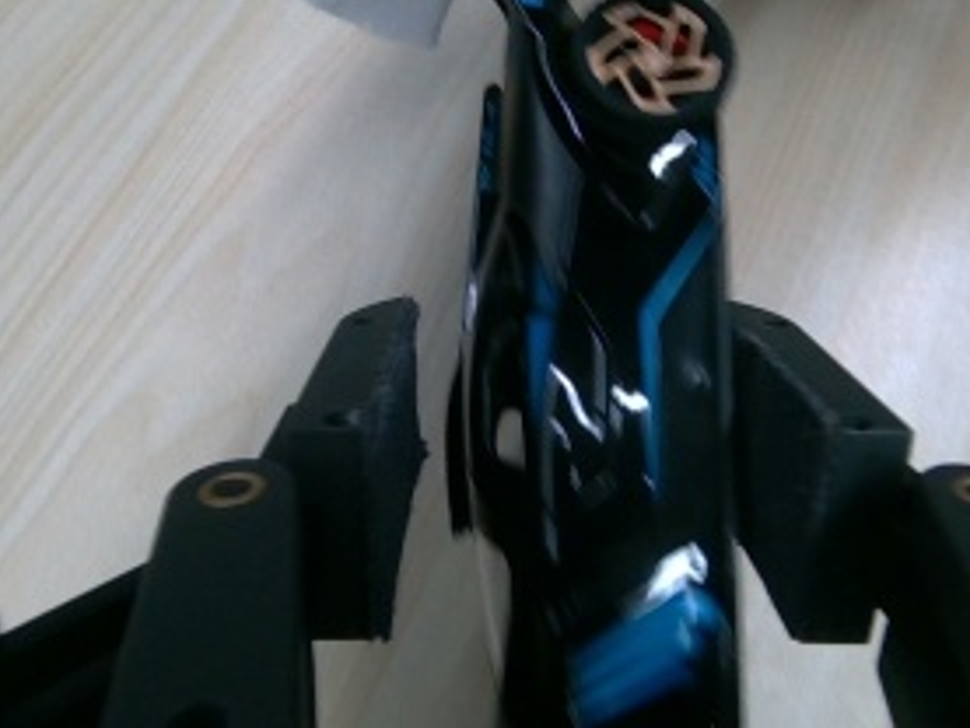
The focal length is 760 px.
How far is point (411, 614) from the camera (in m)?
0.139
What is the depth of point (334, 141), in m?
0.172
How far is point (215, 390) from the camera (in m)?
0.155
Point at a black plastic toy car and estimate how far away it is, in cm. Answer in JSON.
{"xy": [590, 463], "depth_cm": 7.6}
